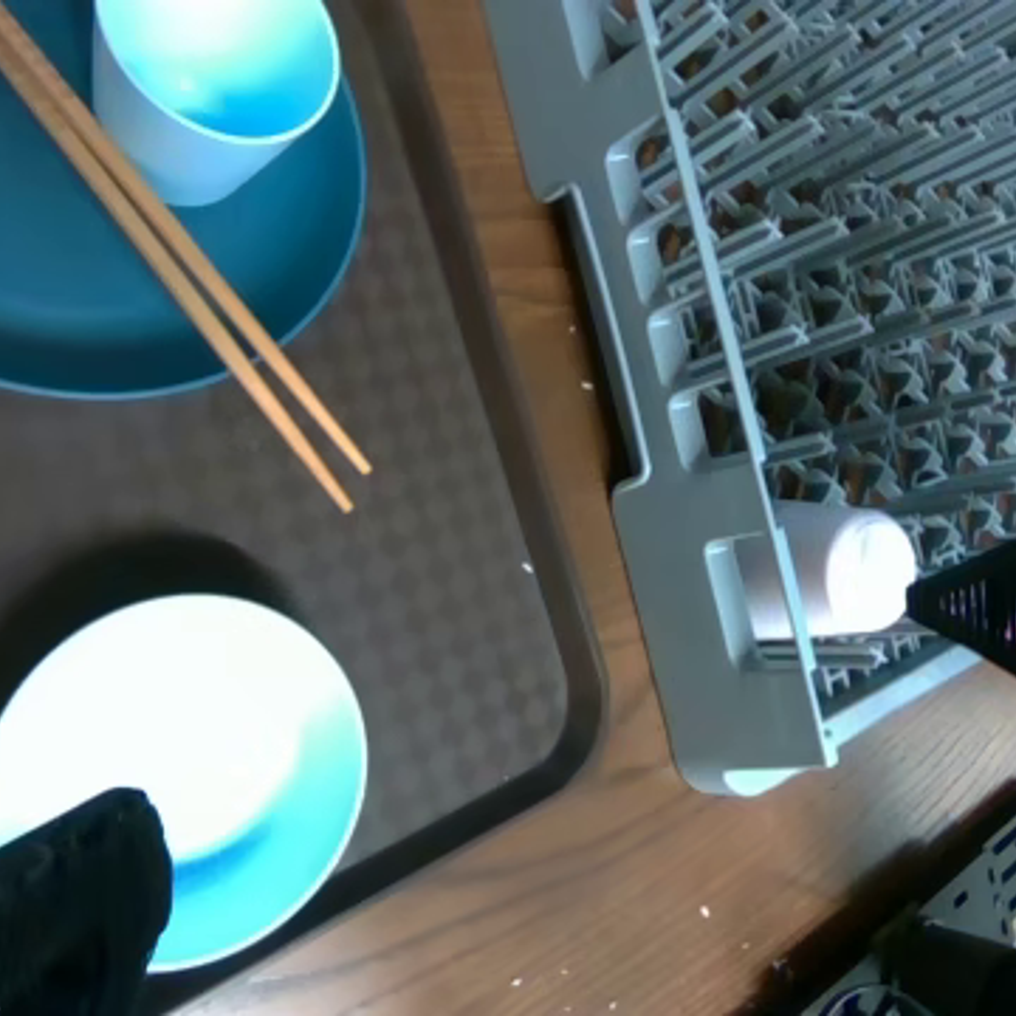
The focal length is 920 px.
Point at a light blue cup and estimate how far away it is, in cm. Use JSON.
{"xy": [213, 69], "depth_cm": 34.4}
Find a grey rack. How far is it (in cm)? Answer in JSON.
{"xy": [898, 348], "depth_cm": 60.4}
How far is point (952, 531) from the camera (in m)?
0.611
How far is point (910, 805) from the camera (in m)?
0.588
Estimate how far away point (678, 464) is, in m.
0.433
